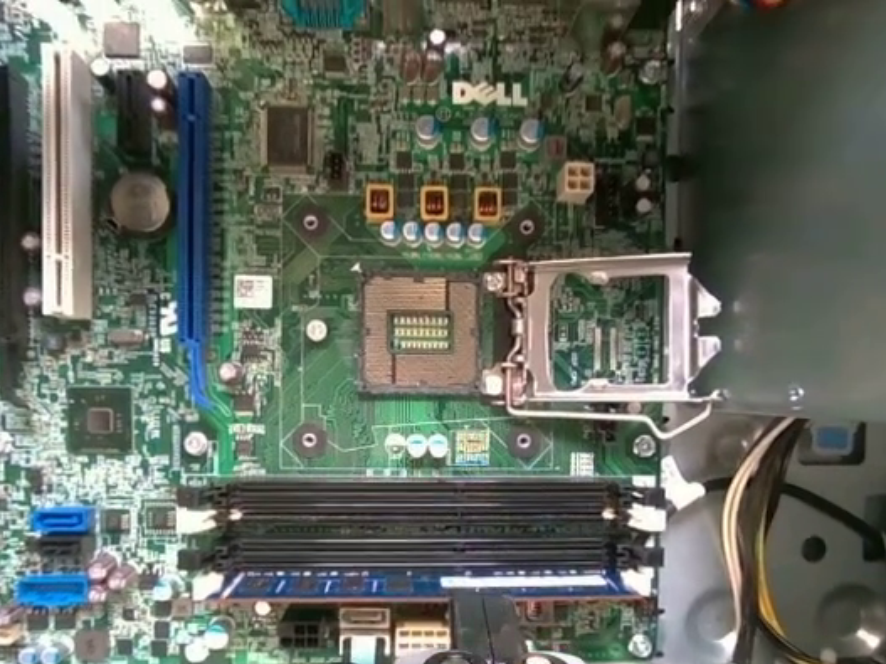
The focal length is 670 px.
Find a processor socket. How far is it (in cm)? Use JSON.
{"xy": [419, 328], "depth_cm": 23.2}
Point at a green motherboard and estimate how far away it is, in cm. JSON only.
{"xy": [316, 219], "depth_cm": 23.1}
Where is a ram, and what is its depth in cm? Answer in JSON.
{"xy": [400, 584], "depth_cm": 21.9}
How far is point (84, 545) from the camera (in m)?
0.22
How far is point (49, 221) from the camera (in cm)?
21.1
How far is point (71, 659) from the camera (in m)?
0.23
